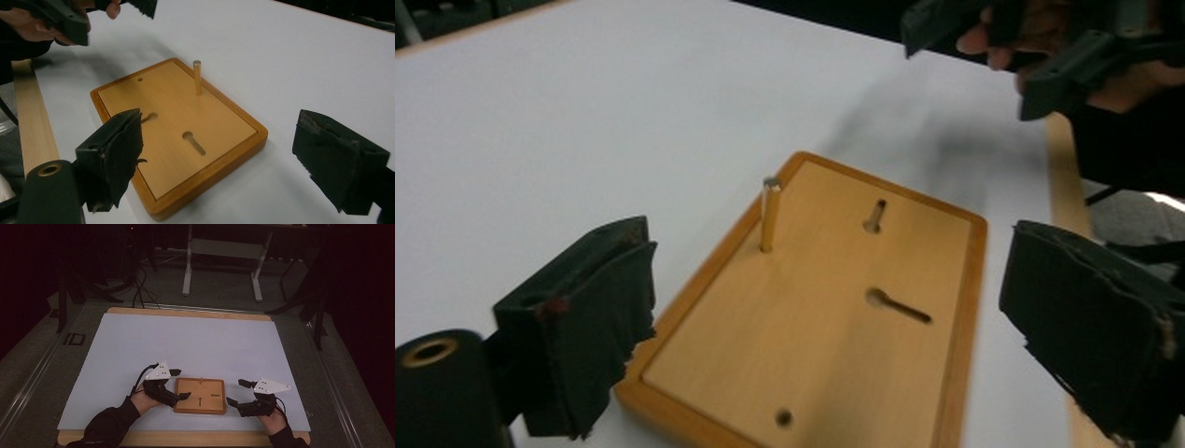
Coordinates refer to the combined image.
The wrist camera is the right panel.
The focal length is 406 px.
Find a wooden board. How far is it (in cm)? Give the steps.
Location: (814, 309)
Edges: (684, 291), (973, 328)
Size in pixels = √((973 − 684)² + (328 − 291)²) = 291 px
Physical size ≈ 12.6 cm
Depth = focal length × physical size / size in pixels = 406 × 12.6 / 291 = 17.6 cm
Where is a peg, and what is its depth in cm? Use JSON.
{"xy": [768, 215], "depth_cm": 17.7}
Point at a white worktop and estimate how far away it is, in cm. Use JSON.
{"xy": [582, 120], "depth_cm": 28.8}
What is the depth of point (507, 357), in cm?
6.1
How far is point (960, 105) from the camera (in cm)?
37.0
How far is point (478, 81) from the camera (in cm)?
30.9
